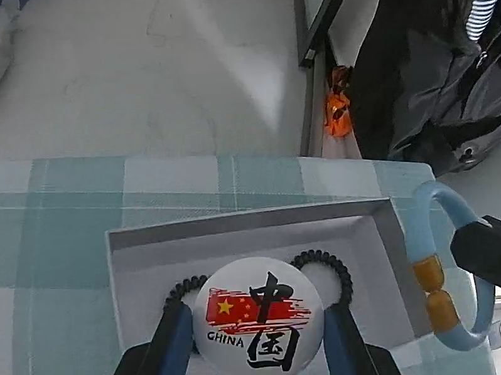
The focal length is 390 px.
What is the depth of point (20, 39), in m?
0.866
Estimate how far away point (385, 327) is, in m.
0.258
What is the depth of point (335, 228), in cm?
27.4
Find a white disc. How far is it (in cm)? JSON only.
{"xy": [257, 312], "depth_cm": 11.8}
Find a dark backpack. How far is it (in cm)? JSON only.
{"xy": [436, 97], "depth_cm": 42.5}
